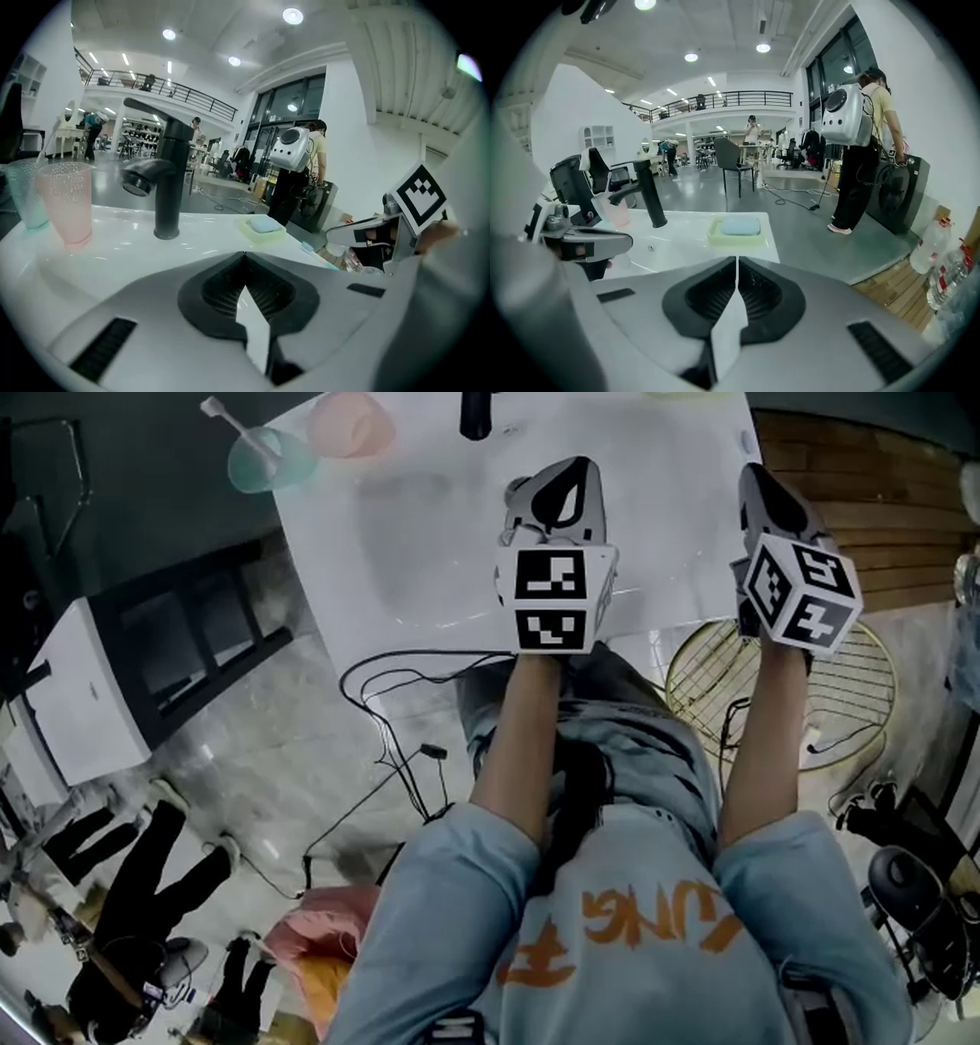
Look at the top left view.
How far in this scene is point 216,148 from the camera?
6180 millimetres

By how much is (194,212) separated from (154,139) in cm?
561.1

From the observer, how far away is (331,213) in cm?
191.7

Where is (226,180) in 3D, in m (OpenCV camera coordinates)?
(-0.576, -0.571, 4.097)

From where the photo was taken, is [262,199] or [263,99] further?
[263,99]

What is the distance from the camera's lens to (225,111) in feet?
17.320

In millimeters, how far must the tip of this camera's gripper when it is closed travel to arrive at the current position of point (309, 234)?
1988

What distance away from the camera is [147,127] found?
398.8 centimetres

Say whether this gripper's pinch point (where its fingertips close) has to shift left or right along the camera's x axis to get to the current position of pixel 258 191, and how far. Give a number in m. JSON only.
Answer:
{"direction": "right", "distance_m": 0.387}

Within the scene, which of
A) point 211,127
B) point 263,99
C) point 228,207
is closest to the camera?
point 228,207

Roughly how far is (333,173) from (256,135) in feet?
11.317

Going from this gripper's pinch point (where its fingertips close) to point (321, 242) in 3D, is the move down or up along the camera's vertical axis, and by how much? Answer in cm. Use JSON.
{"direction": "down", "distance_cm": 67.0}

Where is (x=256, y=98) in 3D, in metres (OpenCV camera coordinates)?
(0.671, -4.783, 4.656)

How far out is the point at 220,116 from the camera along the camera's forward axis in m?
5.098

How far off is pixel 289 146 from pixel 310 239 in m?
1.376

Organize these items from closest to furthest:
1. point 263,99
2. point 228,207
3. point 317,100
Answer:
point 228,207 → point 317,100 → point 263,99

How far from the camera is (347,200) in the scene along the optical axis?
1.822 metres

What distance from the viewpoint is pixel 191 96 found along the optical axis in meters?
4.186

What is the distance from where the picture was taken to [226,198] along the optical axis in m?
2.091

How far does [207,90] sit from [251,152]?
4015 mm

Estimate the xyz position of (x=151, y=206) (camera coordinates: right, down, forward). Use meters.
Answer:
(-0.960, 0.114, 1.027)

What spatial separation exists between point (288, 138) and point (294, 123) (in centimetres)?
299.8

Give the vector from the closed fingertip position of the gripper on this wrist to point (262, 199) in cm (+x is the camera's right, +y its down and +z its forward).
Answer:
(45.4, 2.5, 267.0)

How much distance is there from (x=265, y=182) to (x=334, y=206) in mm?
1623

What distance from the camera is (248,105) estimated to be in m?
4.758

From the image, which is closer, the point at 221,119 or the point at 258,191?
the point at 258,191

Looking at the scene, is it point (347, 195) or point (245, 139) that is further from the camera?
point (245, 139)
